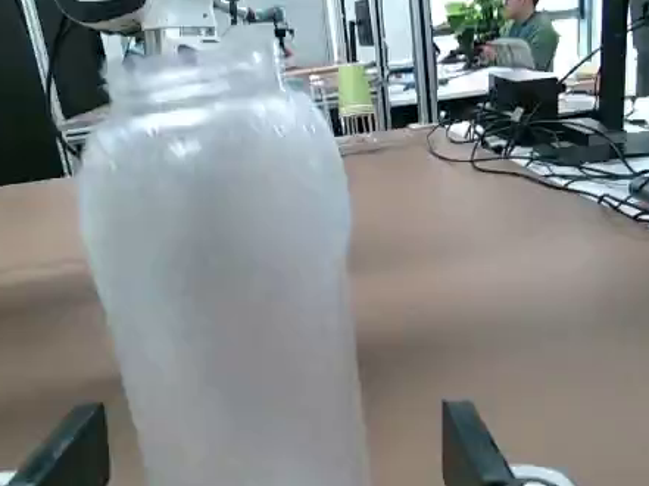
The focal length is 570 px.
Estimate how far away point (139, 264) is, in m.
0.158
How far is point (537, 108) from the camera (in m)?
1.046
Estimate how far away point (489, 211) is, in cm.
73.3
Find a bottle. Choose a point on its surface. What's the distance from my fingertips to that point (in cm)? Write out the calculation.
Where the fingertips would meet: pixel (279, 410), depth ≈ 15.6 cm
Bottle: pixel (228, 296), depth ≈ 16.0 cm
Forward = object depth − fingertip depth = 16.0 − 15.6 = 0.4 cm
Right of the fingertips ≈ -1.5 cm
Down from the fingertips ≈ -3.0 cm
Straight-line distance = √(forward² + right² + down²) = √(0.4² + (-1.5)² + (-3.0)²) = 3.4 cm
